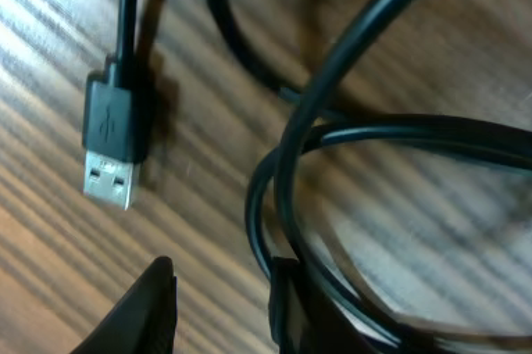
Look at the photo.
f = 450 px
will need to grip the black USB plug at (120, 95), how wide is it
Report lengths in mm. 15 mm
